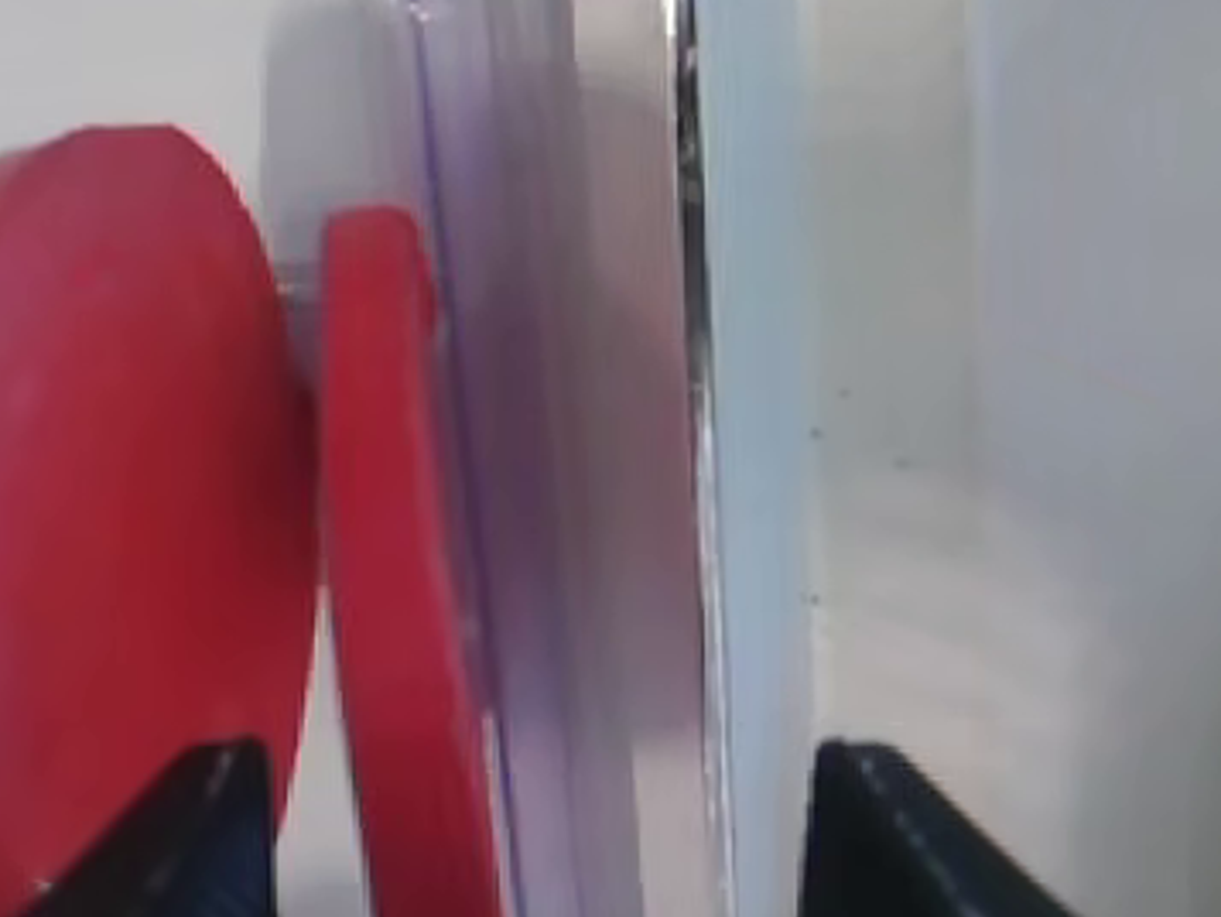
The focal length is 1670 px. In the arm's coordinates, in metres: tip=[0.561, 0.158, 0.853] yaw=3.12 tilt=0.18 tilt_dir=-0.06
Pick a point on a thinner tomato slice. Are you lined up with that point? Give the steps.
Thinner tomato slice: pixel (418, 805)
Spot straight below the gripper: (537, 810)
Offset right in the picture ≈ -0.007 m
Offset up in the picture ≈ 0.002 m
Picture right, in the arm's axes = (cos(yaw), sin(yaw)) = (cos(3.12), sin(3.12)) = (-1.000, 0.022)
Picture up, in the arm's axes = (-sin(yaw), cos(yaw)) = (-0.022, -1.000)
Move = offset right * picture right + offset up * picture up = -0.007 * (-1.000, 0.022) + 0.002 * (-0.022, -1.000) = (0.007, -0.002) m
New position = tip + move = (0.561, 0.158) + (0.007, -0.002) = (0.568, 0.156) m
Distance to move = sqrt(0.007^2 + (-0.002)^2) = 0.007 m
Lined up (within 0.02 m)? 0.007 < 0.02, so yes
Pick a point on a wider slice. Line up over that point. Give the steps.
Wider slice: pixel (63, 603)
Spot straight below the gripper: (537, 810)
Offset right in the picture ≈ -0.037 m
Offset up in the picture ≈ 0.010 m
Picture right, in the arm's axes = (cos(yaw), sin(yaw)) = (cos(3.12), sin(3.12)) = (-1.000, 0.022)
Picture up, in the arm's axes = (-sin(yaw), cos(yaw)) = (-0.022, -1.000)
Move = offset right * picture right + offset up * picture up = -0.037 * (-1.000, 0.022) + 0.010 * (-0.022, -1.000) = (0.037, -0.011) m
New position = tip + move = (0.561, 0.158) + (0.037, -0.011) = (0.598, 0.147) m
Distance to move = sqrt(0.037^2 + (-0.011)^2) = 0.039 m
Lined up before moving (within 0.02 m)? 0.039 >= 0.02, so no
